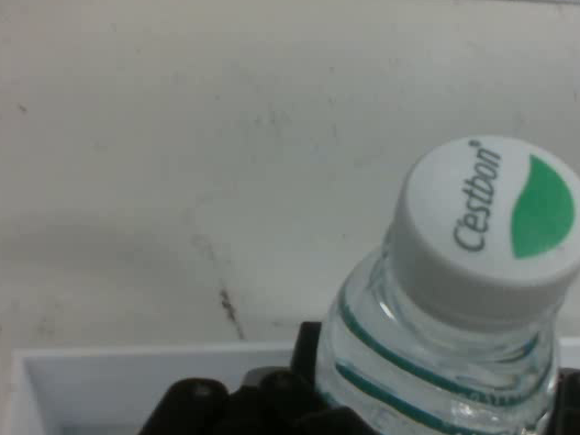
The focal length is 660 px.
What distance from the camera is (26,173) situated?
406 mm

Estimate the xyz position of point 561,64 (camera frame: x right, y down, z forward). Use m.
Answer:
(0.206, -0.116, 0.509)

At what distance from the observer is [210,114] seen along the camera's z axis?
1.470ft

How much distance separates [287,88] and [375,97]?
6.2 centimetres

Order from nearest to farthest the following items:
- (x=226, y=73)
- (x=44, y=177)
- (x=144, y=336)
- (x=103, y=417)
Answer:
1. (x=103, y=417)
2. (x=144, y=336)
3. (x=44, y=177)
4. (x=226, y=73)

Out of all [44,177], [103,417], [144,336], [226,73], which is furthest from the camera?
[226,73]

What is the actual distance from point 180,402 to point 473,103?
0.401 m

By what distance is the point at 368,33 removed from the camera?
516mm

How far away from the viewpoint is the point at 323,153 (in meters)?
0.435

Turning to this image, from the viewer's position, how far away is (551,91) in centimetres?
48.9

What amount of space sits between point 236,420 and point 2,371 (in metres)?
0.248

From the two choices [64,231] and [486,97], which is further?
[486,97]

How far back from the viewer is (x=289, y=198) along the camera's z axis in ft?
1.345

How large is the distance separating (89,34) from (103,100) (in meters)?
0.070

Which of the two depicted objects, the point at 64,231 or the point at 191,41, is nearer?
the point at 64,231

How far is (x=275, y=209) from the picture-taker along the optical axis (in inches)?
15.89

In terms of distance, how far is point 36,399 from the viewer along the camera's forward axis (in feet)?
0.911

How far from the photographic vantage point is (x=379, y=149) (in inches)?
17.35

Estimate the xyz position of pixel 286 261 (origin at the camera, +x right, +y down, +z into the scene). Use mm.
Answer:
(-2, 26, 381)

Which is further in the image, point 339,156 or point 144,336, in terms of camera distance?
point 339,156

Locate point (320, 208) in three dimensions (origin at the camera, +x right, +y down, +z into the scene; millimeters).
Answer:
(19, -6, 407)

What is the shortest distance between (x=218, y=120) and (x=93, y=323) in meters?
0.164

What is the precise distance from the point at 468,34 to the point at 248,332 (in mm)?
311
